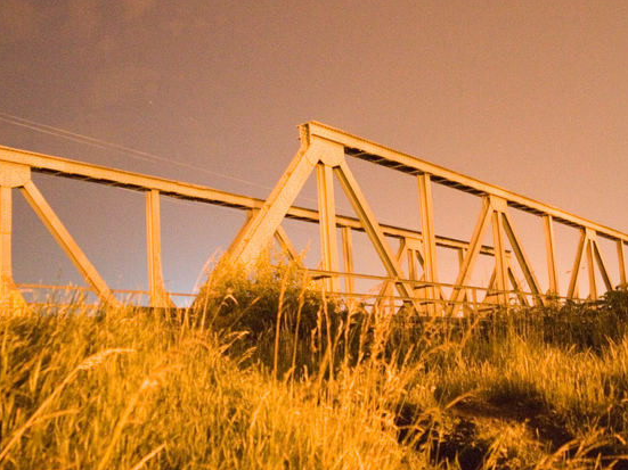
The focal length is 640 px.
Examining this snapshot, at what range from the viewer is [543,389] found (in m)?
6.45

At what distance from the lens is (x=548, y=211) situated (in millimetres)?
20012

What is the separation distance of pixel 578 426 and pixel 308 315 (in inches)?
192

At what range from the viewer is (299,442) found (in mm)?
3072

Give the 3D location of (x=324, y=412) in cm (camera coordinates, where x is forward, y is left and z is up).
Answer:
(351, -6, -98)

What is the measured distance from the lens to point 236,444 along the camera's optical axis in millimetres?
2906

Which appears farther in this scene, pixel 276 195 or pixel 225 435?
pixel 276 195

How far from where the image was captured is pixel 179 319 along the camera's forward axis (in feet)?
16.3

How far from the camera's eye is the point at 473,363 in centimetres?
761

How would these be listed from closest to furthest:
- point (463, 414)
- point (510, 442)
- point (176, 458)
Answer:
1. point (176, 458)
2. point (510, 442)
3. point (463, 414)

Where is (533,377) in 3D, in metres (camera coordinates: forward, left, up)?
(6.76, -2.30, -1.49)

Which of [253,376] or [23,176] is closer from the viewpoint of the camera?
[253,376]

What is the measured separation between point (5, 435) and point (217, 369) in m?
2.01

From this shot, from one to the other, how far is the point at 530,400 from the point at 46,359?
489cm

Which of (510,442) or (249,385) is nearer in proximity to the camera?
(249,385)

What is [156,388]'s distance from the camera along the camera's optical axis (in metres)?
3.14

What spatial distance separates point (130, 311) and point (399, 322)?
5.50 metres

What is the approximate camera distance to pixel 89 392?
2959mm

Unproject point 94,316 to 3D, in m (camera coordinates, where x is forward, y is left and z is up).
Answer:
(4.47, 1.56, -0.58)

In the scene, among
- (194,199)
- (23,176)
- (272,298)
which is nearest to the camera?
(272,298)

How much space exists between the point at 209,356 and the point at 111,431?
5.49ft

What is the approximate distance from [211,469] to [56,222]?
10344mm

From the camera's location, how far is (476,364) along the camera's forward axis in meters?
7.85
